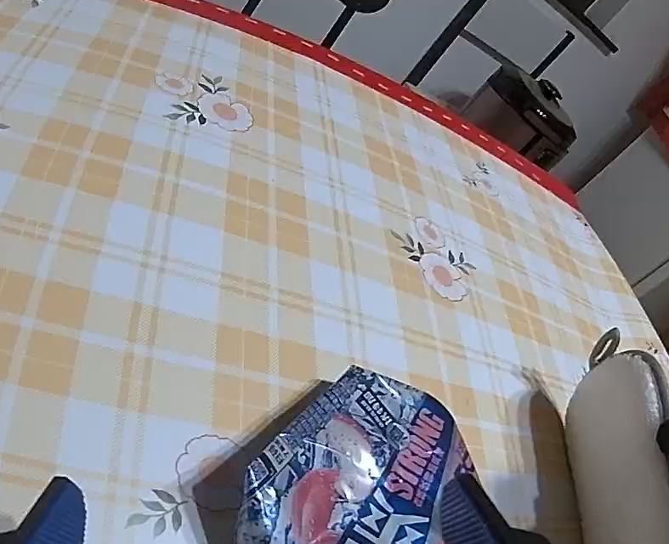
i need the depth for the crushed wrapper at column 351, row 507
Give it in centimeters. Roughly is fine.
18 cm
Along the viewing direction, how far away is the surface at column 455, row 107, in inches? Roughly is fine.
61 in
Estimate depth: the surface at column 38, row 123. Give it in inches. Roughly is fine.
9 in
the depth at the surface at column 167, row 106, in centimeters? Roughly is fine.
29 cm
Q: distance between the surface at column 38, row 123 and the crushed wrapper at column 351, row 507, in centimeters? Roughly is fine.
24 cm
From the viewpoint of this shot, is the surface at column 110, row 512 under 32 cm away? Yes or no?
yes
